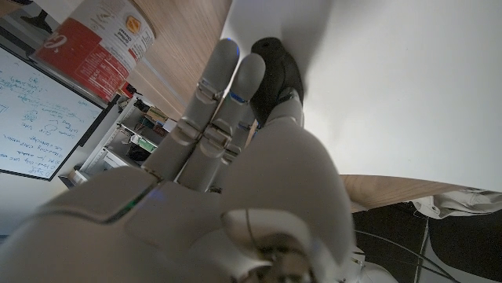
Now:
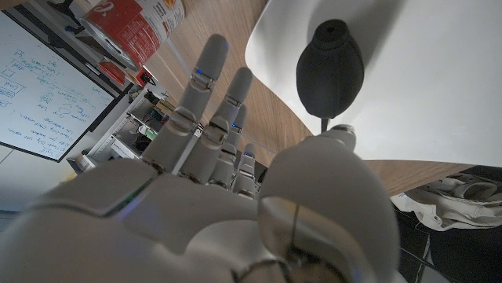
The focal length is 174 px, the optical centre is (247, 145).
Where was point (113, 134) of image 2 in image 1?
[105, 147]
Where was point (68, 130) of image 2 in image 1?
[57, 147]
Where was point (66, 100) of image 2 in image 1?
[51, 116]
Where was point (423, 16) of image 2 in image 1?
[415, 47]
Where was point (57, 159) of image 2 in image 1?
[48, 178]
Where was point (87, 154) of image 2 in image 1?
[79, 169]
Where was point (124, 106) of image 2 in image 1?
[113, 117]
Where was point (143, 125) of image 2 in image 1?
[134, 134]
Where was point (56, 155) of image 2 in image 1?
[46, 173]
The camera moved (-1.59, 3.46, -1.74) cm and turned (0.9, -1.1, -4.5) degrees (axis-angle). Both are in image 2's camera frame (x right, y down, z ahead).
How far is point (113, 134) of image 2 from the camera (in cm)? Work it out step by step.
Same point in image 1: (105, 147)
Lens distortion: small
Without the rotation = (105, 147) rotated by (-0.9, 1.1, 4.5) degrees = (111, 139)
Disparity in y = 139 - 134 = 5 px, too small to triangulate
Estimated depth ≈ 196.1 cm
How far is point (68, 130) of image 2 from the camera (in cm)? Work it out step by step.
Same point in image 1: (57, 147)
Lens distortion: small
Without the rotation = (57, 147) rotated by (-0.9, 1.1, 4.5) degrees = (65, 135)
Disparity in y = 135 - 130 = 5 px, too small to triangulate
Estimated depth ≈ 160.6 cm
